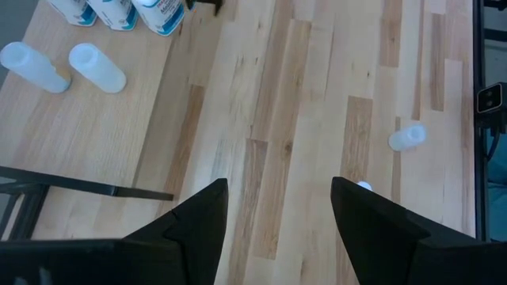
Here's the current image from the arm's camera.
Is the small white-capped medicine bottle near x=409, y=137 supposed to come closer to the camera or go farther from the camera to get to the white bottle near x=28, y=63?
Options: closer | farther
closer

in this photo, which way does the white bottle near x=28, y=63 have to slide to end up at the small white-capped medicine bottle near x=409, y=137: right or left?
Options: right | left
right

